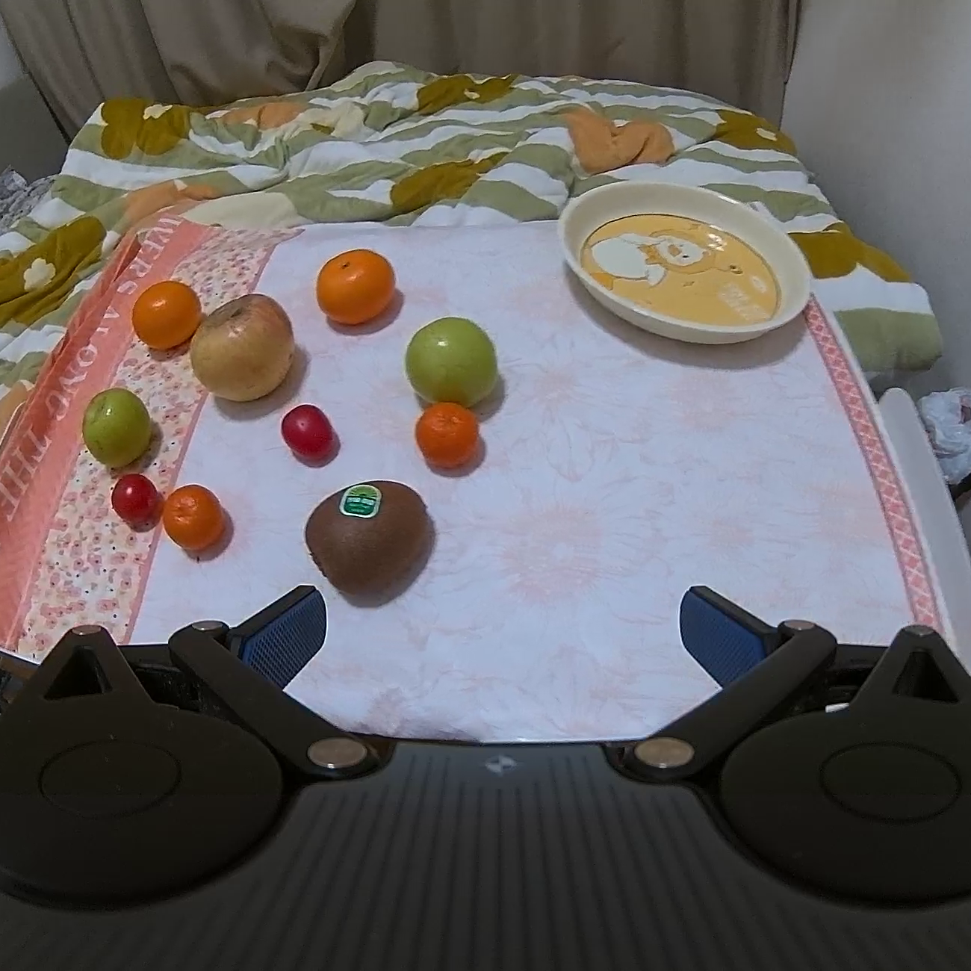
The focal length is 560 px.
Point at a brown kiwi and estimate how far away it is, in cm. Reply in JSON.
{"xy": [368, 536], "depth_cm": 25.9}
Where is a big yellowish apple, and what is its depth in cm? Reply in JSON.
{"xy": [243, 346], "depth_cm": 31.5}
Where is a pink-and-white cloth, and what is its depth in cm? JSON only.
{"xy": [603, 486], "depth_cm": 31.2}
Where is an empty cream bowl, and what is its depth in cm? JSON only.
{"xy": [686, 262], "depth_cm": 41.7}
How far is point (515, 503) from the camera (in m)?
0.31
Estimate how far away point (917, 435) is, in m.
0.28
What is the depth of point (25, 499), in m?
0.31
